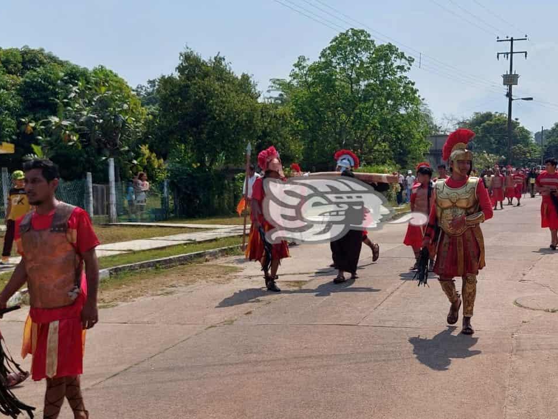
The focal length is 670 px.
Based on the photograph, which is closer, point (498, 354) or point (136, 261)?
point (498, 354)

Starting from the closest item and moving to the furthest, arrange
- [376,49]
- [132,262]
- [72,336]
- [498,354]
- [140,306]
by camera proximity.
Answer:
[72,336], [498,354], [140,306], [132,262], [376,49]

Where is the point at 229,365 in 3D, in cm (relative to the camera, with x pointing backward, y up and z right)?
(-577, -133, -42)

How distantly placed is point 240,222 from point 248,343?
51.7 feet

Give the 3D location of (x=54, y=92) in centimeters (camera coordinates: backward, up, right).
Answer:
(-3195, 538, -1026)

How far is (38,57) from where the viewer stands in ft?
121

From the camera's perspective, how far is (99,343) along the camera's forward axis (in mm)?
6860

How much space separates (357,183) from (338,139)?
951 inches

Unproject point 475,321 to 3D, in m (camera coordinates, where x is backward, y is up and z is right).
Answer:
(-7.08, -1.21, 2.13)

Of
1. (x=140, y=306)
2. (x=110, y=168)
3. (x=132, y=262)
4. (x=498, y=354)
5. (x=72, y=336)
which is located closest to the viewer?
(x=72, y=336)

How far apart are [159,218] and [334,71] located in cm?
1561

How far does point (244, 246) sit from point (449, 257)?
7476 millimetres

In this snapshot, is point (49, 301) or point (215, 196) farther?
point (215, 196)

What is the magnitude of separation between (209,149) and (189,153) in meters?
1.17

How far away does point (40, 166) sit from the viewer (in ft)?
14.5

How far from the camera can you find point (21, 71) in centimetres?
3590

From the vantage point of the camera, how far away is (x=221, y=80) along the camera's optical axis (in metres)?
26.8

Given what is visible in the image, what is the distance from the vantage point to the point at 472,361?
5582 mm

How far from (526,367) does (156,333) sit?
3.78 m

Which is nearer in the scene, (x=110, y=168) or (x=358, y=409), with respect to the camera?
(x=358, y=409)

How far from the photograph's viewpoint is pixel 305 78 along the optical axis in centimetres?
3820

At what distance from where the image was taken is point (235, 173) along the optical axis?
2796 centimetres

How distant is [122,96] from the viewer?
1074 inches
